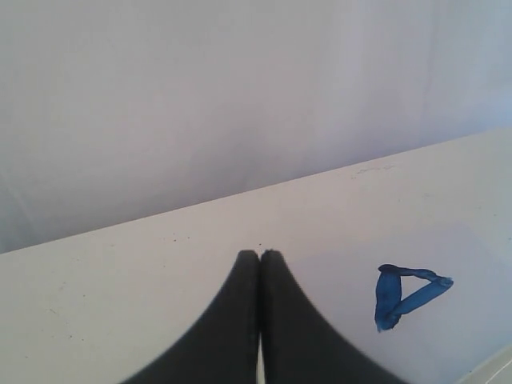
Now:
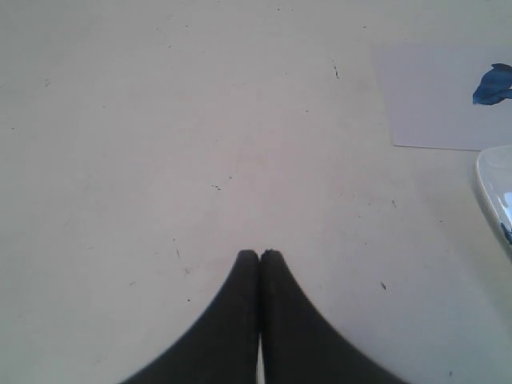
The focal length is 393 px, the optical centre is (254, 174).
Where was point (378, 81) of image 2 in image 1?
hidden
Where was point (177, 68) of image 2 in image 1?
[89, 370]
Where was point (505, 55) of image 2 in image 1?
[384, 253]
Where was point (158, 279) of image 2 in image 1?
out of view
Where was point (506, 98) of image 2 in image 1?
[402, 318]
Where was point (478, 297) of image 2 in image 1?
out of view
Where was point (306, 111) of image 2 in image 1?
out of view
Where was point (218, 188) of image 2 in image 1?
out of view
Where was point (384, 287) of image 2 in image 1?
out of view
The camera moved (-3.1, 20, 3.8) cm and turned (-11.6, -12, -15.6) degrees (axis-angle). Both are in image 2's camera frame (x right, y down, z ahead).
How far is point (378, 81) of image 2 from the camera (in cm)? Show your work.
Same point in image 1: hidden, so can't triangulate
Depth ≈ 42.9 cm
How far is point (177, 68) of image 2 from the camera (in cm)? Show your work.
Same point in image 1: (89, 370)
Lens distortion: small
Corrected for the turn = (89, 370) rotated by (11.6, 12, 15.6) degrees = (156, 236)
Shift in y = 236 − 68 = 168 px
Pixels from centre = 236 − 174 = 62 px
Depth = (focal length × move down − pixels from centre × move ahead) ÷ shift = (393 × 20 − 62 × 3.8) ÷ 168 = (7860 − 235.6) ÷ 168 = 7624.4 ÷ 168 = 45.4 cm
